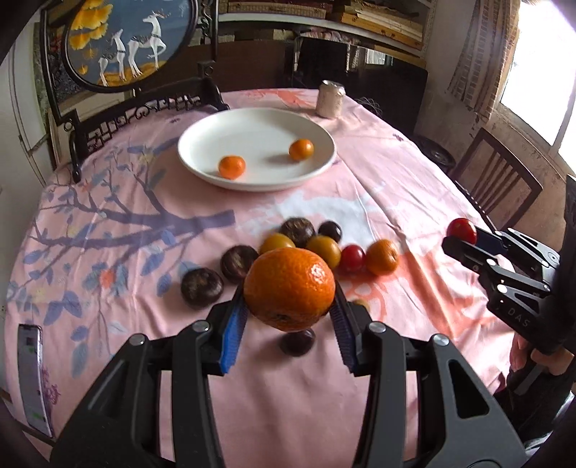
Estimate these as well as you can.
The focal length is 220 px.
* **Distance (the surface at (378, 107), the surface at (361, 97)):** 15 centimeters
* **more distant of the surface at (378, 107) / the surface at (286, 54):** the surface at (378, 107)
* **range to the surface at (361, 97):** 113 centimeters
* **lens-to-surface at (116, 306) distance:** 17 centimeters
* **depth of the surface at (146, 222):** 24 centimeters
